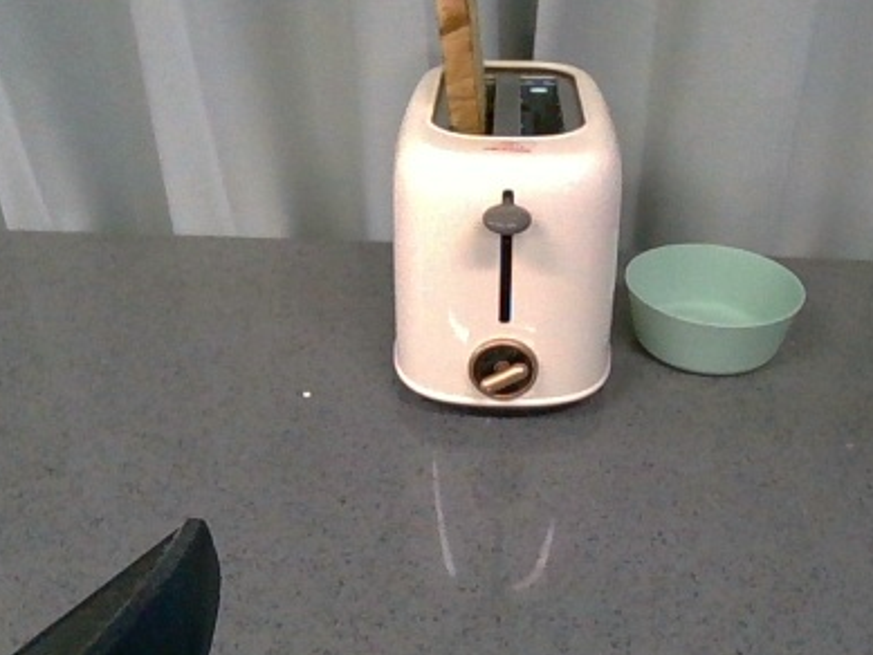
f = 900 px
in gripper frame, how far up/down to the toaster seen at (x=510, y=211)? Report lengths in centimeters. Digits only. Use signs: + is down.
8.9
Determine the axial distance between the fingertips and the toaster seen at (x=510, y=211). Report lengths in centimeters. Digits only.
35.5
